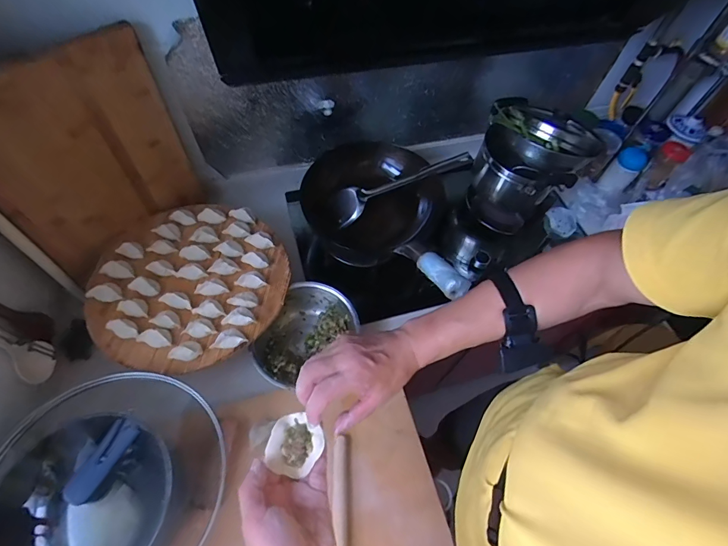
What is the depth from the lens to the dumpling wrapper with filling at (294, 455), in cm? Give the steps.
Edges: (305, 413), (275, 473)
Actual size across the line of sight: about 7.8 cm
Size in pixels = sqrt((305 - 275)^2 + (473 - 413)^2) = 67 px
Focal length: about 390 px
Depth = focal length * actual size / size in pixels = 390 * 7.8 / 67 = 45.4 cm
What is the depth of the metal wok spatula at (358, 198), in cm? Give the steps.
Edges: (335, 218), (467, 152)
Actual size across the line of sight: about 34.5 cm
Size in pixels = sqrt((467 - 335)^2 + (218 - 152)^2) = 148 px
Depth = focal length * actual size / size in pixels = 390 * 34.5 / 148 = 90.9 cm
